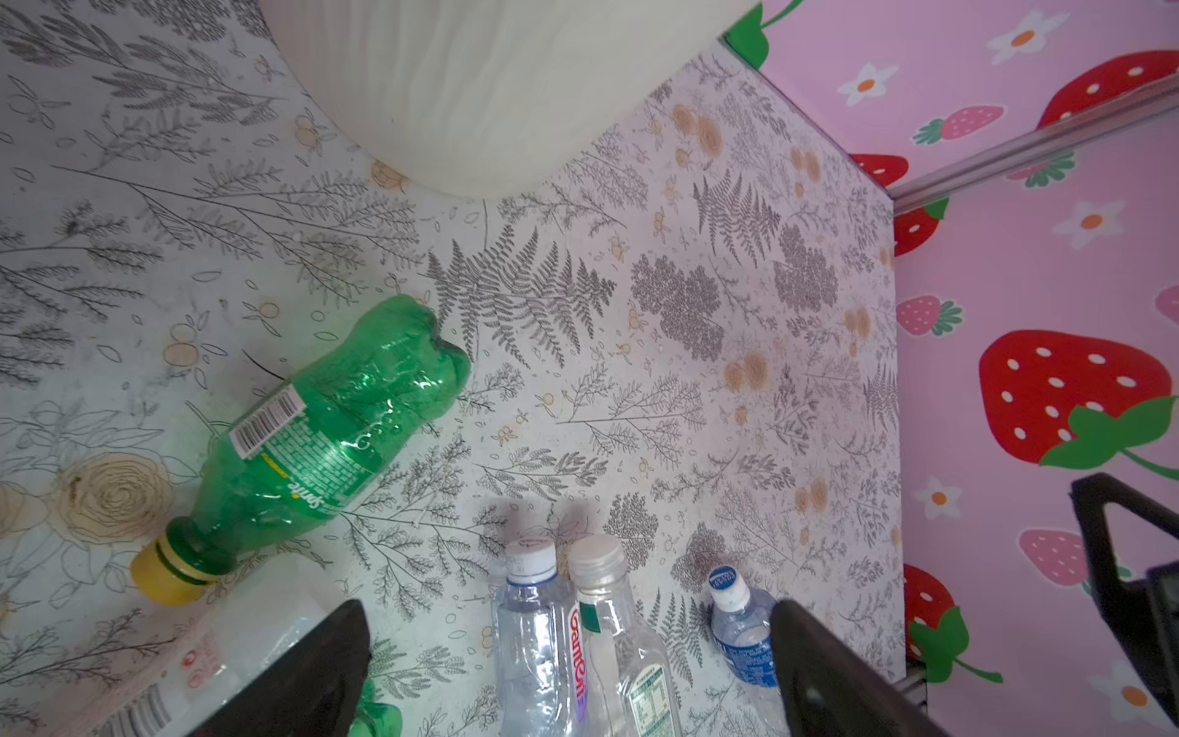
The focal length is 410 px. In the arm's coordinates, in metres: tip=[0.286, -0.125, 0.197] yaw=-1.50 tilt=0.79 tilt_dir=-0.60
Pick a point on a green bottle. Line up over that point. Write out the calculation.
Green bottle: pixel (304, 451)
Where the gripper would land: (401, 513)
Offset right in the picture ≈ -0.052 m
Offset up in the picture ≈ 0.036 m
Picture right, in the arm's axes = (cos(yaw), sin(yaw)) = (cos(-1.50), sin(-1.50)) = (0.071, -0.997)
Picture up, in the arm's axes = (-sin(yaw), cos(yaw)) = (0.997, 0.071)
Move = offset right · picture right + offset up · picture up = -0.052 · (0.071, -0.997) + 0.036 · (0.997, 0.071) = (0.032, 0.054) m
Goal = tip + move = (0.286, -0.125) + (0.032, 0.054) = (0.318, -0.071) m
Distance to move = √(0.032² + 0.054²) = 0.063 m
Lined up before the move (within 0.02 m)? 0.063 ≥ 0.02, so no
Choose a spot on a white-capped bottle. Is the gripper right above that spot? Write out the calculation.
White-capped bottle: pixel (628, 651)
Where the gripper would land: (401, 513)
Offset right in the picture ≈ 0.137 m
Offset up in the picture ≈ -0.090 m
Picture right, in the arm's axes = (cos(yaw), sin(yaw)) = (cos(-1.50), sin(-1.50)) = (0.071, -0.997)
Picture up, in the arm's axes = (-sin(yaw), cos(yaw)) = (0.997, 0.071)
Move = offset right · picture right + offset up · picture up = 0.137 · (0.071, -0.997) + (-0.090) · (0.997, 0.071) = (-0.080, -0.143) m
Goal = tip + move = (0.286, -0.125) + (-0.080, -0.143) = (0.206, -0.268) m
Distance to move = √((-0.080)² + (-0.143)²) = 0.164 m
Lined up (within 0.02 m)? 0.164 ≥ 0.02, so no
